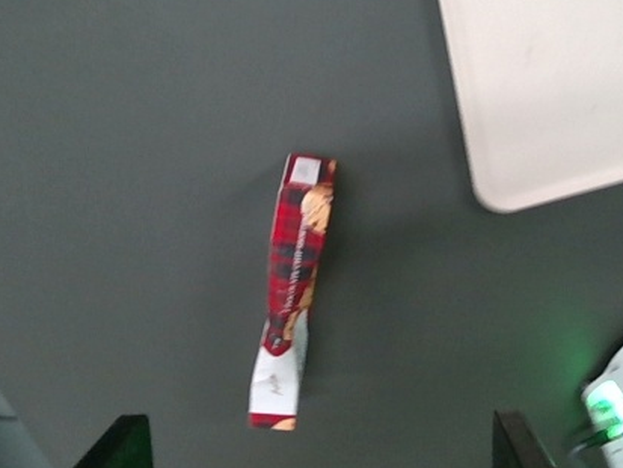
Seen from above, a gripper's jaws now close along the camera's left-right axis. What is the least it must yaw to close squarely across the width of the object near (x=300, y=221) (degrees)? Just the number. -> 10
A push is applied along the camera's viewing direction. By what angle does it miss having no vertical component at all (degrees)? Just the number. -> 66
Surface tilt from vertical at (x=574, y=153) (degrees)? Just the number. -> 89
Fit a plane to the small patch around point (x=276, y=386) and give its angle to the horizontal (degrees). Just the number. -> 8
